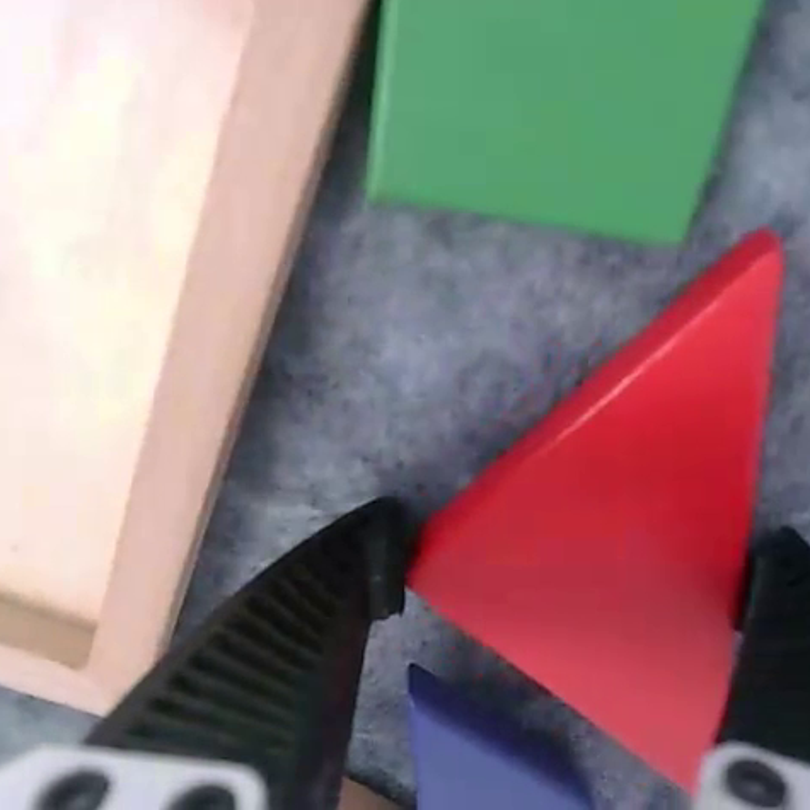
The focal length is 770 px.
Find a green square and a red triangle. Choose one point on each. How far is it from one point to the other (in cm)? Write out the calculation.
Green square: pixel (570, 109), depth ≈ 8.0 cm
Red triangle: pixel (589, 555), depth ≈ 11.0 cm
Difference in the image plane ≈ 5.2 cm
Depth difference = 11.0 - 8.0 = 3.0 cm
Distance = √(difference in the image plane² + depth difference²) = √(5.2² + 3.0²) = 6.0 cm
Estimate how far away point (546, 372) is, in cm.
10.5
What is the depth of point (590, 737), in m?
0.139
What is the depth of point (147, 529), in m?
0.107
